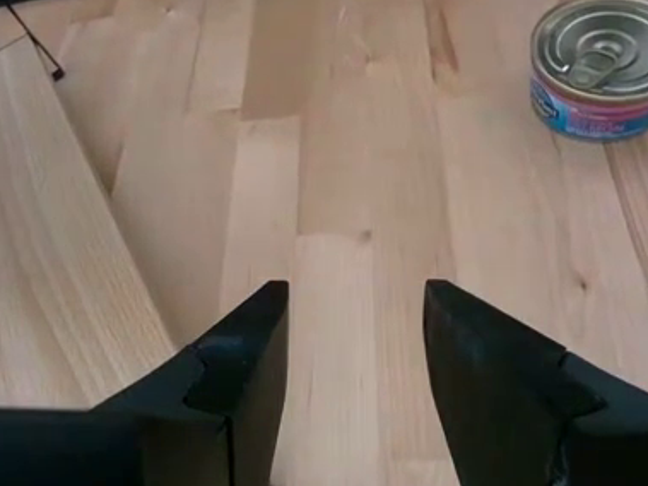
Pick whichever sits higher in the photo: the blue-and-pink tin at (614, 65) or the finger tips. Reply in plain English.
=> In the photo, the blue-and-pink tin at (614, 65) appears higher than the finger tips.
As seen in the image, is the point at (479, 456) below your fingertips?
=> Yes.
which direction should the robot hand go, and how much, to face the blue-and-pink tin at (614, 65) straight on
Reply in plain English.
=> Depth aside, aligning with the blue-and-pink tin at (614, 65) needs a move of 16.3 centimeters to the right and 3.0 centimeters up.
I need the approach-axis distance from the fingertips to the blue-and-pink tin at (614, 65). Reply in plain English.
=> Along the gripper's pointing direction, the blue-and-pink tin at (614, 65) lies ahead of the fingertips by 22.0 centimeters.
